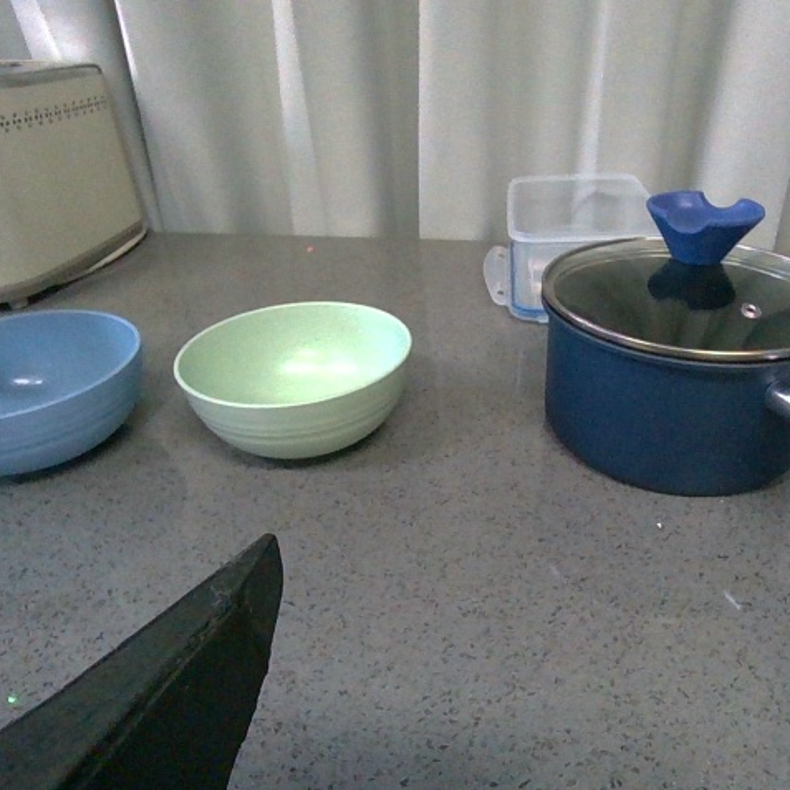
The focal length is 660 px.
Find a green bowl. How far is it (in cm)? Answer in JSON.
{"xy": [295, 376], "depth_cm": 42.7}
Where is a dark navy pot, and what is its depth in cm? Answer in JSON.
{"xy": [691, 366], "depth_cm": 29.9}
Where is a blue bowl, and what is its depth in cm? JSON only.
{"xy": [38, 390], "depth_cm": 42.3}
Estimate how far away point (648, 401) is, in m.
0.32
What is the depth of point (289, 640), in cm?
27.1
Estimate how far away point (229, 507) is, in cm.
34.5
